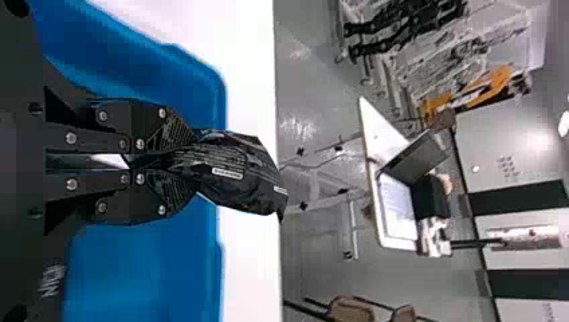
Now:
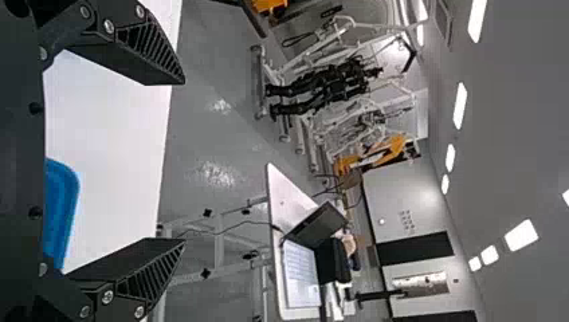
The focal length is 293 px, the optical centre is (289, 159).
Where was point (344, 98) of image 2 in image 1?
[435, 27]
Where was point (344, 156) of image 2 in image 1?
[431, 97]
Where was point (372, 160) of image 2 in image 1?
[466, 100]
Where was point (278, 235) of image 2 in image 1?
[374, 167]
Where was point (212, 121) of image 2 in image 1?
[294, 66]
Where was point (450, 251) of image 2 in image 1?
[565, 202]
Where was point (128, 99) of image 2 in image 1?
[240, 24]
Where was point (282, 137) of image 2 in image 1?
[364, 80]
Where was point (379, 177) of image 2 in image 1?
[474, 120]
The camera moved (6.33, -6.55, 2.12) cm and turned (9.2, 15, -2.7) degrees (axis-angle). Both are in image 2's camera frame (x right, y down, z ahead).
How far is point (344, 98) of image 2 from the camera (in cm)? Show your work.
In image 1: (435, 27)
Lens distortion: small
Without the rotation = (435, 27) rotated by (-9.2, -15, 2.7) degrees = (348, 93)
Shift in y = 93 − 98 = -5 px, too small to triangulate
Depth by eye ≈ 342.0 cm
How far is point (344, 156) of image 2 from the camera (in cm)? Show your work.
In image 1: (431, 97)
Lens distortion: small
Without the rotation = (431, 97) rotated by (-9.2, -15, 2.7) degrees = (345, 153)
Shift in y = 153 − 156 = -3 px, too small to triangulate
Depth by eye ≈ 672.5 cm
